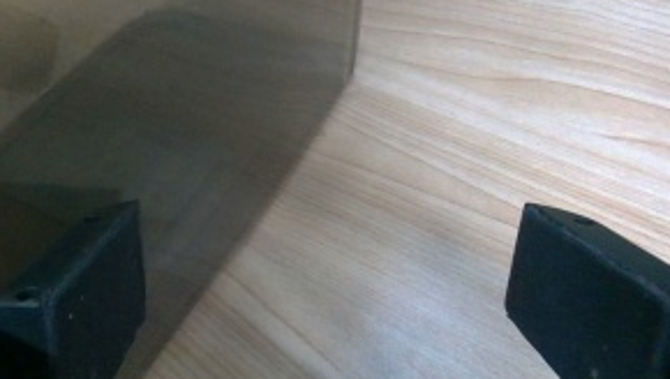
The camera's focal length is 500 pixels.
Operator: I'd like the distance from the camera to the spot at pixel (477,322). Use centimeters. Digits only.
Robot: 14.3
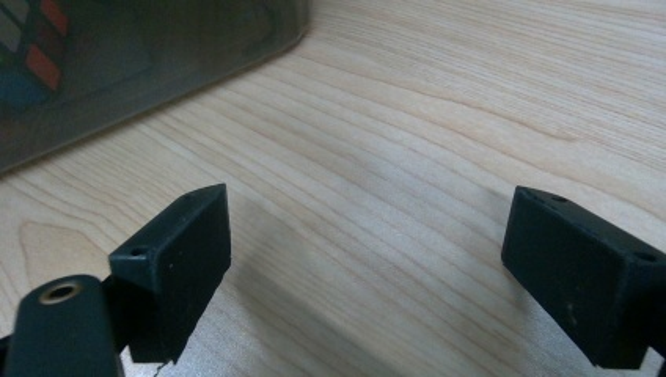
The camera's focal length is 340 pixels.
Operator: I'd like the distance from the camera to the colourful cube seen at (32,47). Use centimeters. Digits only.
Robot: 10.4
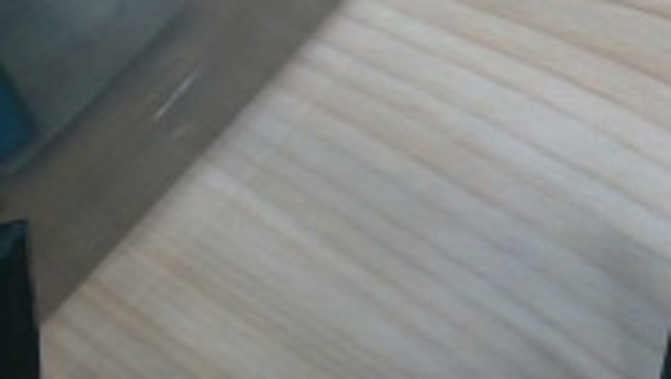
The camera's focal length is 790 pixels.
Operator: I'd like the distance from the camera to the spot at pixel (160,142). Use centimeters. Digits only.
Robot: 14.0
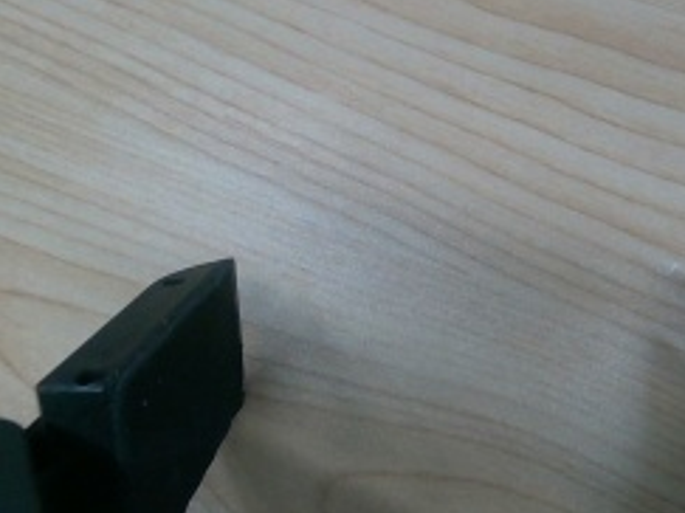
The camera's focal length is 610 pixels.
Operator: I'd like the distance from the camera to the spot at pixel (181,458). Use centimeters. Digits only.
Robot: 7.4
